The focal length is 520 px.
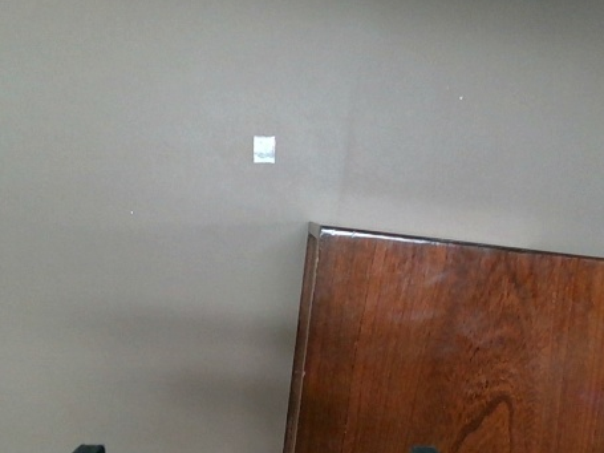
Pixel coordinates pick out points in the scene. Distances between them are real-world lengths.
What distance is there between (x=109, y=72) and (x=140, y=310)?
26.8cm

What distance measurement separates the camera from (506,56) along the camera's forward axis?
1.956 ft

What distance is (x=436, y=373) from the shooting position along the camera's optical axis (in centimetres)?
38.9

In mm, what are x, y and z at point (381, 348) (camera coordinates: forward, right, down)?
(387, 60, 93)

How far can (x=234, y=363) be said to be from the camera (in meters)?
0.59

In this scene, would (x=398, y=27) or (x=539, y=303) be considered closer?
(x=539, y=303)

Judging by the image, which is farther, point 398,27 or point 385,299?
point 398,27

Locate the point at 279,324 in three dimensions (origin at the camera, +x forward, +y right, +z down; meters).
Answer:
(0.593, -0.026, 0.115)

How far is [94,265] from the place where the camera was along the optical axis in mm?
583

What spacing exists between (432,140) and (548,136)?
13.5cm

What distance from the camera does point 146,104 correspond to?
58.0 centimetres

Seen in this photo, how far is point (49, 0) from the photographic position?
0.57m

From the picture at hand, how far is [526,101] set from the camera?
23.60 inches

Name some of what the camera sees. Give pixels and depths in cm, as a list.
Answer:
- box (459, 409): 39.1 cm

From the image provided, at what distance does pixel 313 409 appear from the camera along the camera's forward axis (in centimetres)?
38.6

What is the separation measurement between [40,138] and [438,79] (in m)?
0.45

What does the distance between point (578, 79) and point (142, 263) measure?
53.8cm
